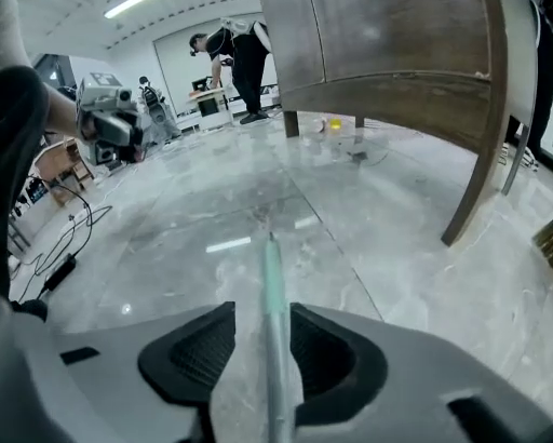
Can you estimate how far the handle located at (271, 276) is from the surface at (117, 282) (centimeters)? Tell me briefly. roughly 28.2 cm
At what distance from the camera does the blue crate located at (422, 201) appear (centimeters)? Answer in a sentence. The camera can't see the blue crate from here.
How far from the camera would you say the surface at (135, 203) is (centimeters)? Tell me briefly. About 46.3 cm from the camera.
